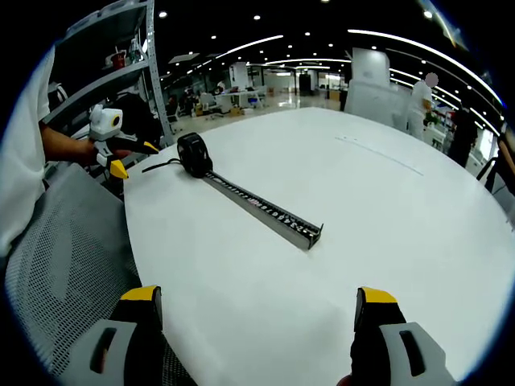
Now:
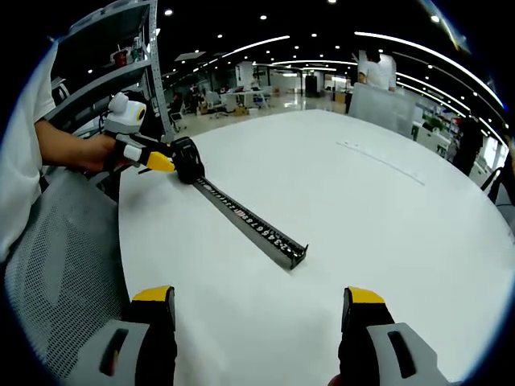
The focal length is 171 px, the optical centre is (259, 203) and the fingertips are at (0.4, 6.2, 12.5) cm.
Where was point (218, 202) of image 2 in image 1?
[230, 193]
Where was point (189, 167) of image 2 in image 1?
[198, 162]
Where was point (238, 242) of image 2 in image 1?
[253, 229]
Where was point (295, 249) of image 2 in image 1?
[311, 230]
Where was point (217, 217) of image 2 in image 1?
[231, 207]
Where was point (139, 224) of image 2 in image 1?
[150, 218]
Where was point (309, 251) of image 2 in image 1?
[324, 231]
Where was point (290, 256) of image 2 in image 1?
[307, 236]
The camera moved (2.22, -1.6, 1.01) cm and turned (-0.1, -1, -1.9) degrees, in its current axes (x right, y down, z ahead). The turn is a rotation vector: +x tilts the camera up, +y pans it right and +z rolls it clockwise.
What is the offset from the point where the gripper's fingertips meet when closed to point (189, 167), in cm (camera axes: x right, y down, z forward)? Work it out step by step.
In image 1: (198, 162)
Lens distortion: too large to triangulate
Depth by eye ≈ 30.9 cm
Right of the camera ≈ -13.7 cm
Down from the camera ≈ -7.1 cm
Offset = (right, down, depth) - fingertips = (-13.7, -7.1, 30.9) - (0.4, 6.2, 12.5) = (-14.1, -13.3, 18.4) cm
Would closing now pinch that exact spot? no
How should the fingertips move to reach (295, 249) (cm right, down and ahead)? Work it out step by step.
In image 1: (311, 230)
Lens distortion: small
With the camera's turn undone = (311, 230) rotated by (0.1, 1, 1.9) degrees = (313, 232)
Shift in x = 313 - 295 = 18 px
Pixels from centre = 313 - 259 = 54 px
Depth = (focal length * move right - pixels from centre * move ahead) / shift = (171 * 2.22 - 54 * 1.01) / 18 = (379.62 - 54.54) / 18 = 325.08 / 18 = 18.1 cm
Right of the camera ≈ 4.0 cm
Down from the camera ≈ 5.0 cm
Offset = (right, down, depth) - fingertips = (4.0, 5.0, 18.1) - (0.4, 6.2, 12.5) = (3.6, -1.2, 5.6) cm
Would closing now pinch that exact spot? no
